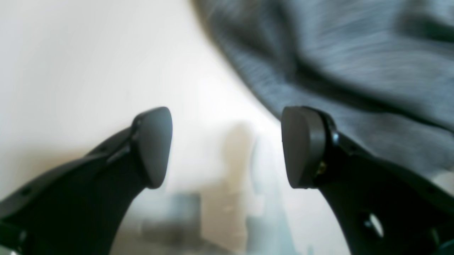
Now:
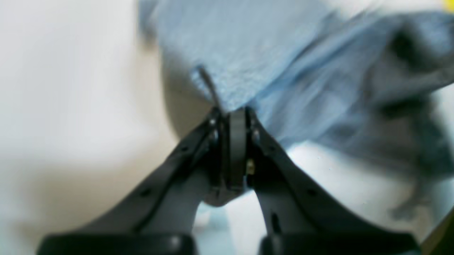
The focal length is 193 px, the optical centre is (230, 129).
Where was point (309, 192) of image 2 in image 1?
on the gripper
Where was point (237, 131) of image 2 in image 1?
moved
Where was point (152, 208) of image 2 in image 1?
on the gripper
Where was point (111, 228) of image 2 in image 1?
on the gripper
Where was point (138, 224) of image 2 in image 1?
on the gripper
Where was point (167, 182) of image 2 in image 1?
on the gripper
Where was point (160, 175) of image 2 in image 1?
on the gripper
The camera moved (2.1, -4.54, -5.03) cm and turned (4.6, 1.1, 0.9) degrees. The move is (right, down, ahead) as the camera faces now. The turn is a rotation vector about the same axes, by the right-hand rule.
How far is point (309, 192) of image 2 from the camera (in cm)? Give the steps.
Same point in image 1: it moves with the camera, so can't triangulate
Depth by eye ≈ 6.0 cm
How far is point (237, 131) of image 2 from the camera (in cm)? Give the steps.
Same point in image 1: it moved, so can't triangulate
Depth by eye ≈ 9.9 cm
